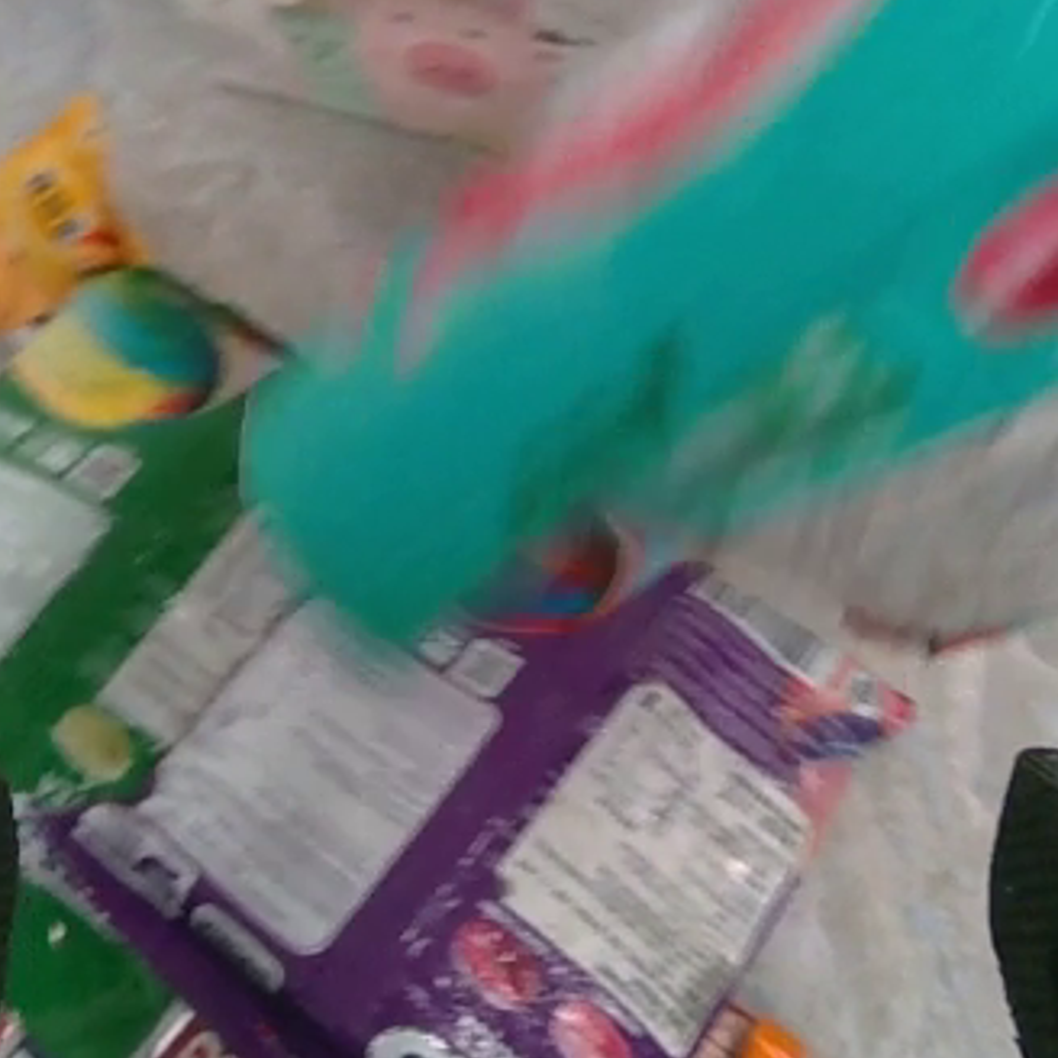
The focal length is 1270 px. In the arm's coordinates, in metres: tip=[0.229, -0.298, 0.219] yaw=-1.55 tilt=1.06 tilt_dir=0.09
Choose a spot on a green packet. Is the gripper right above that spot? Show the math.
Green packet: pixel (8, 630)
Going straight down, the gripper lands at: (620, 1049)
Gap right in the image ≈ -0.130 m
Gap up in the image ≈ 0.084 m
Image right, in the arm's axes = (cos(yaw), sin(yaw)) = (cos(-1.55), sin(-1.55)) = (0.021, -1.000)
Image up, in the arm's axes = (-sin(yaw), cos(yaw)) = (1.000, 0.021)
Move = gap right * image right + gap up * image up = -0.130 * (0.021, -1.000) + 0.084 * (1.000, 0.021) = (0.081, 0.132) m
Goal = tip + move = (0.229, -0.298) + (0.081, 0.132) = (0.310, -0.166) m
Distance to move = sqrt(0.081^2 + 0.132^2) = 0.155 m
Lined up (within 0.02 m)? 0.155 >= 0.02, so no
